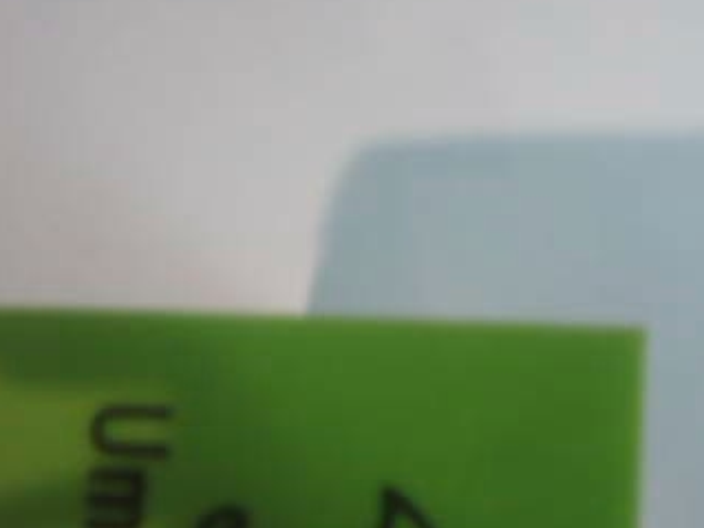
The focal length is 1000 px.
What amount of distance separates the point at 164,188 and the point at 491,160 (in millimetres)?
59

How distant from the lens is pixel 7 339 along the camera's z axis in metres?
0.076

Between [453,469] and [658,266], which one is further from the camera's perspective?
[658,266]

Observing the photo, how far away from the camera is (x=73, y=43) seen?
19.2 cm

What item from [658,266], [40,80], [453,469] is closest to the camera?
[453,469]

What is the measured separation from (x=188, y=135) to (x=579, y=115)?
69mm

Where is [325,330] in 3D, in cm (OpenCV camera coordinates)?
(-0.2, 0.5, 7.2)

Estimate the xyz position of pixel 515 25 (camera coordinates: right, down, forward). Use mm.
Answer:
(29, -41, 177)

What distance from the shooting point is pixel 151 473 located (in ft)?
0.239

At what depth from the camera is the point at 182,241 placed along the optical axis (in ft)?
0.599

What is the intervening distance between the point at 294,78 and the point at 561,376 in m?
0.123

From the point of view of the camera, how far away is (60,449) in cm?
7.4

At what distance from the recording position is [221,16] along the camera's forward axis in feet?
0.615

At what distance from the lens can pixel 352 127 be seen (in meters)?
0.180

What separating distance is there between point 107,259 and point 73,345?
4.43 inches

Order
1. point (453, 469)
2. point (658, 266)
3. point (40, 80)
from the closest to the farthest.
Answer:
point (453, 469) → point (658, 266) → point (40, 80)

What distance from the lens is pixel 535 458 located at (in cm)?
6.9

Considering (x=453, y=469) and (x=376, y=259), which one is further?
(x=376, y=259)

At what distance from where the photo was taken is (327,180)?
179 mm

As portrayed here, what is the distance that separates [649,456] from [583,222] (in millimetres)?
41

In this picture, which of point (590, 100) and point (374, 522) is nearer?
point (374, 522)

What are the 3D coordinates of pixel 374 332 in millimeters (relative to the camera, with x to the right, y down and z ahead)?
(2, 5, 72)
